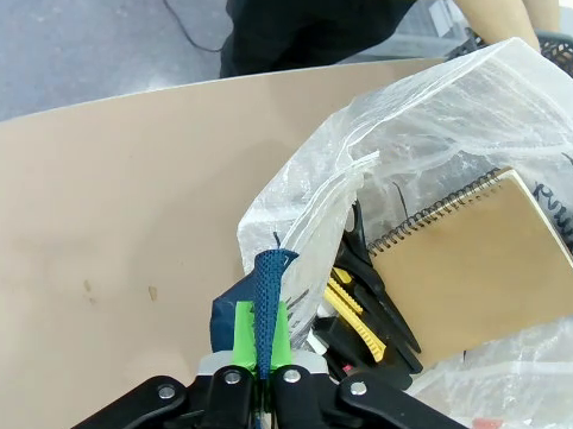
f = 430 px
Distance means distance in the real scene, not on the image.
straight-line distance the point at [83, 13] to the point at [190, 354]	1.33 m
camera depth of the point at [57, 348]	0.33 m
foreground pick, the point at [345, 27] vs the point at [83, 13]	The point at [345, 27]
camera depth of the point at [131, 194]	0.37 m
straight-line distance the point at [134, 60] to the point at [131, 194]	1.08 m
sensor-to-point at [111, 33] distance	1.26 m
